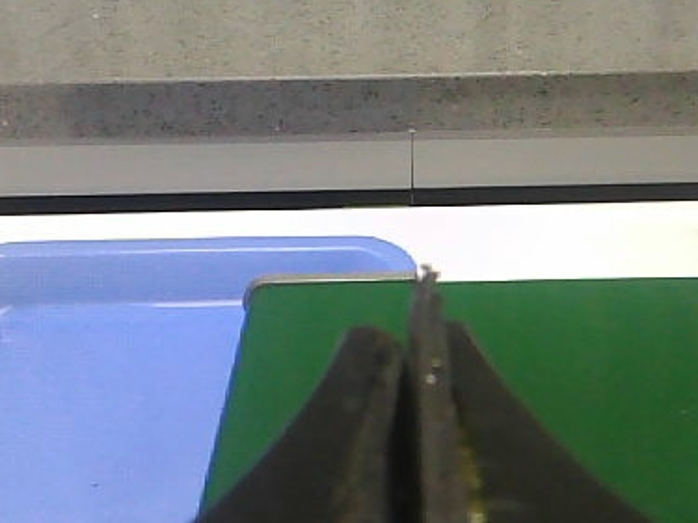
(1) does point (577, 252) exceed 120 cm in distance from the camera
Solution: No
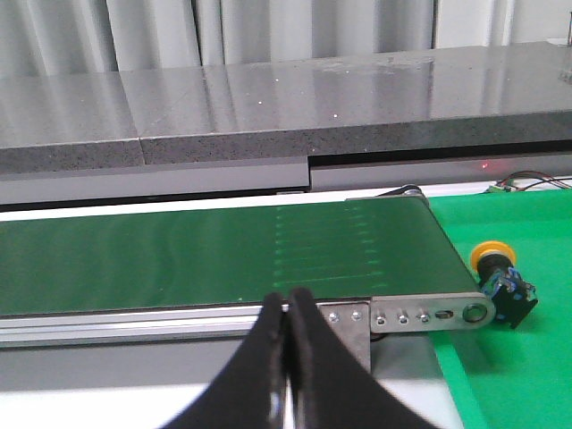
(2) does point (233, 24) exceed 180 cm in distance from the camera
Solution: No
